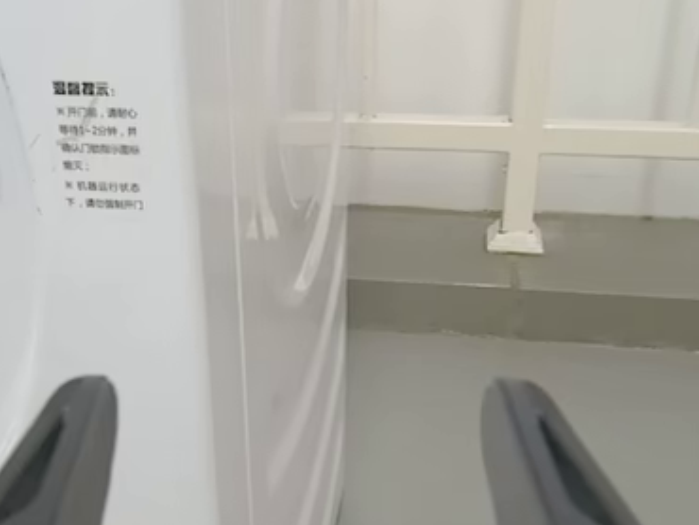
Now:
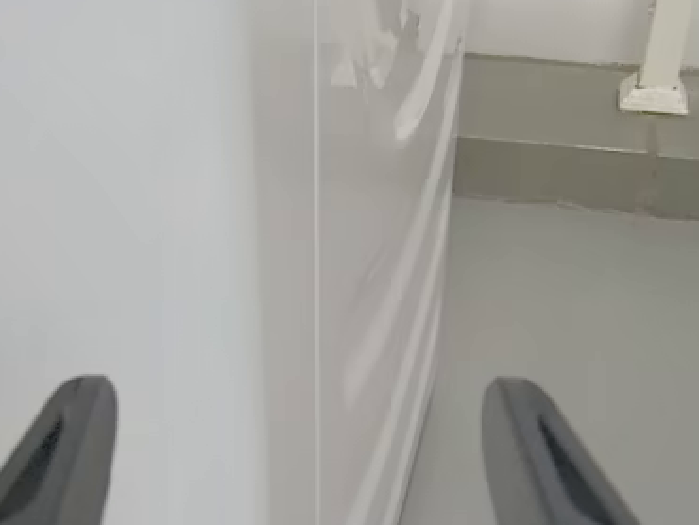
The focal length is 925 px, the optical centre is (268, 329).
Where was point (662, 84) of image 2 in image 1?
[520, 228]
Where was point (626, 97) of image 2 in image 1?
[491, 240]
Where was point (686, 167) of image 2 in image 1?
[546, 297]
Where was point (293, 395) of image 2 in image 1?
[233, 476]
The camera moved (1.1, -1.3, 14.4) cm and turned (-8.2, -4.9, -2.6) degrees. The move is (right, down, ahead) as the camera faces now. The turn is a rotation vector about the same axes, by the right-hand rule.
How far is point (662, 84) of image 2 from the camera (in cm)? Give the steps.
In image 1: (520, 228)
Lens distortion: small
With the camera's turn undone = (520, 228) rotated by (8.2, 4.9, 2.6) degrees = (623, 100)
Shift in x = 623 - 662 = -39 px
Pixels from centre = 623 - 268 = 355 px
Depth = (focal length * move right - pixels from centre * move ahead) / shift = (925 * 1.1 - 355 * 14.4) / (-39) = (1017.5 - 5112) / (-39) = -4094.5 / (-39) = 105.0 cm
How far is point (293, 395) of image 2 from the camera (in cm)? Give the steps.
In image 1: (233, 476)
Lens distortion: small
With the camera's turn undone = (233, 476) rotated by (8.2, 4.9, 2.6) degrees = (309, 342)
Shift in y = 342 - 395 = -53 px
Pixels from centre = 342 - 329 = 13 px
Depth = (focal length * move down - pixels from centre * move ahead) / shift = (925 * (-1.3) - 13 * 14.4) / (-53) = (-1202.5 - 187.2) / (-53) = -1389.7 / (-53) = 26.2 cm
